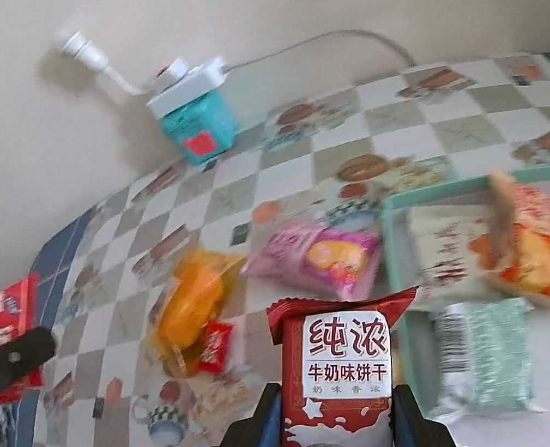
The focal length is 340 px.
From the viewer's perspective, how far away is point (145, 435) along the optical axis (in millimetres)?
243

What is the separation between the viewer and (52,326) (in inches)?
17.75

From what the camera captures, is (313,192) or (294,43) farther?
(294,43)

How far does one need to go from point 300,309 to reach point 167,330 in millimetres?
183

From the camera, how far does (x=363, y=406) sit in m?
0.092

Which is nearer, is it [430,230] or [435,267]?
[435,267]

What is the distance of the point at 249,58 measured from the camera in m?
0.446

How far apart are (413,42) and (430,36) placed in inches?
1.08

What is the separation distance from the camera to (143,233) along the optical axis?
453 millimetres

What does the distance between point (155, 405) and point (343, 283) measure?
203 mm

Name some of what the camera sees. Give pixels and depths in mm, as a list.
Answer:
- orange pouch [192, 302]: 266 mm
- beige-and-orange packet [519, 247]: 160 mm
- silver-green packet [486, 356]: 140 mm
- pink cookie bag [317, 258]: 230 mm

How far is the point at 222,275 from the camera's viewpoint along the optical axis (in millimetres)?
280

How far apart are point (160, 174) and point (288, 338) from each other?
49.8cm

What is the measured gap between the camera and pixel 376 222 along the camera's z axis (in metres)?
0.273

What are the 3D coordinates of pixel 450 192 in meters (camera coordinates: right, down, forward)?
(0.131, -0.029, 0.231)

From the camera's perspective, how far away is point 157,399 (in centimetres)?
26.2

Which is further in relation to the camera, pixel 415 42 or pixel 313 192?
pixel 415 42

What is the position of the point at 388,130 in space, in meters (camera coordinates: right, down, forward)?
(0.121, -0.108, 0.351)
